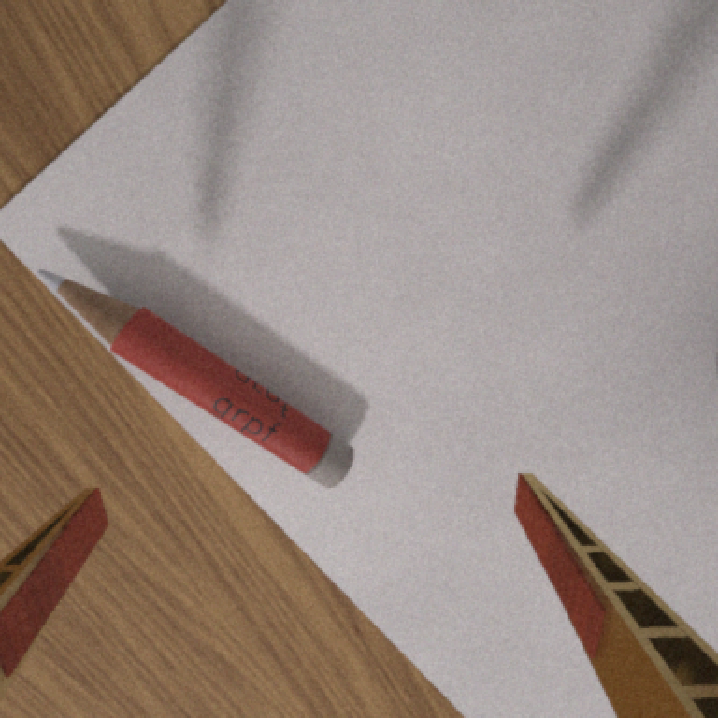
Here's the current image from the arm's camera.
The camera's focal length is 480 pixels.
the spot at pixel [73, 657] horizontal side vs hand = left
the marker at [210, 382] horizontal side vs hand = left
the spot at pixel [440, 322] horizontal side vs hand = right
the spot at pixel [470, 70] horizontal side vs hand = right
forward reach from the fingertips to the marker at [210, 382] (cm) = 4
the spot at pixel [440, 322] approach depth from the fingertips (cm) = 5
